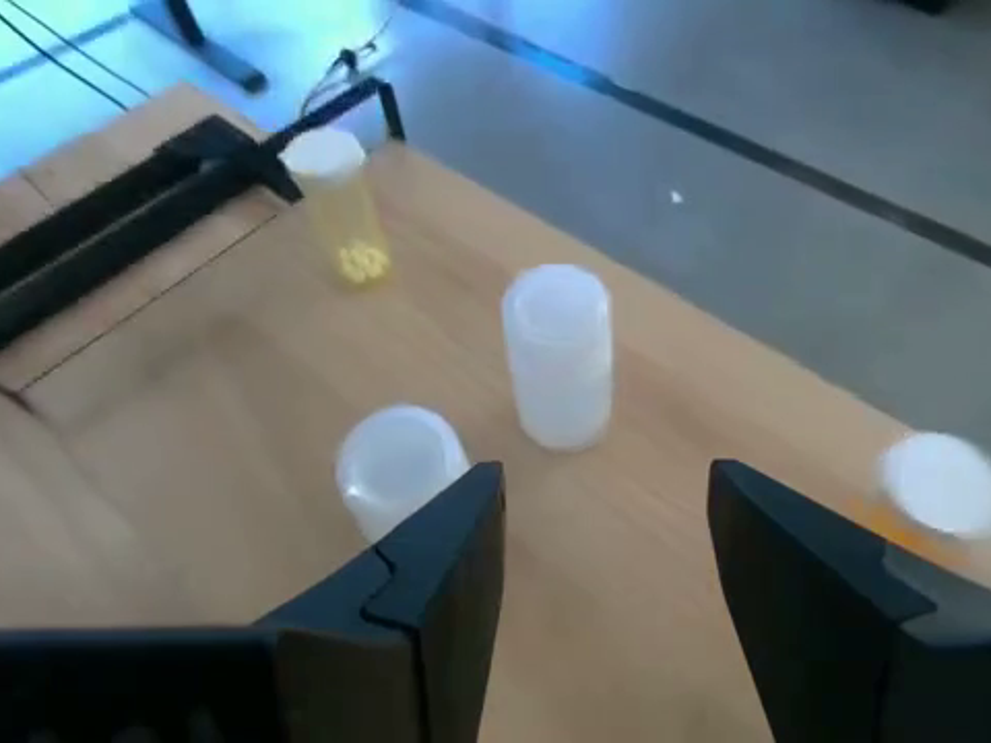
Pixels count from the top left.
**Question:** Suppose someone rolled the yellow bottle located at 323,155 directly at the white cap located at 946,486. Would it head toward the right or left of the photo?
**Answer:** right

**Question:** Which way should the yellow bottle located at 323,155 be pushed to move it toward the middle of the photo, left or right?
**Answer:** right

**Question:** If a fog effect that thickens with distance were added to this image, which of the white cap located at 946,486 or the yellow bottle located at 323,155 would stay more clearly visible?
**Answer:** the white cap

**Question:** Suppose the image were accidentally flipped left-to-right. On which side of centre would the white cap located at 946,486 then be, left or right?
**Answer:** left

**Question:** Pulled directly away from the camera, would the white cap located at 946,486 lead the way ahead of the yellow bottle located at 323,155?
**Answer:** no

